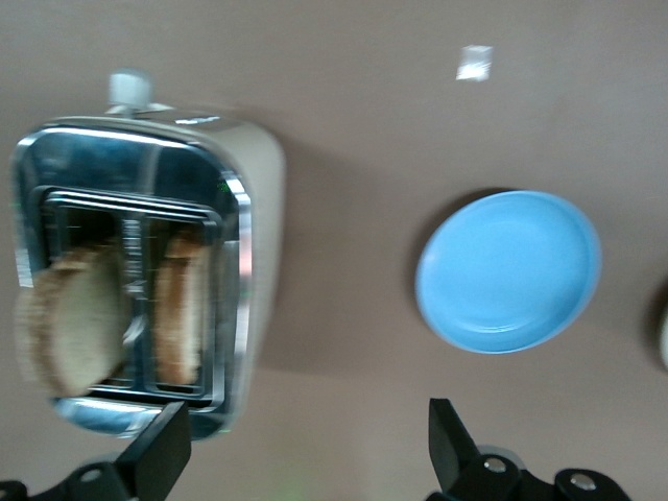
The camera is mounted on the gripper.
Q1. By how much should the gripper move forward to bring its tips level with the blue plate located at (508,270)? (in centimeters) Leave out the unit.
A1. 30.1

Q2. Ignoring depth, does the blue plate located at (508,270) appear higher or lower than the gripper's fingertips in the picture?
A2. Higher

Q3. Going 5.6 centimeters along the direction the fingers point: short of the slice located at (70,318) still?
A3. Yep

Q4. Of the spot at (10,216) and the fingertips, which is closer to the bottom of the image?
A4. The fingertips

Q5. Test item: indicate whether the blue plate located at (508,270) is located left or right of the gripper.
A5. right

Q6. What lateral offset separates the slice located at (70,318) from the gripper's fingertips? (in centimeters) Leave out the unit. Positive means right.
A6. -15.6

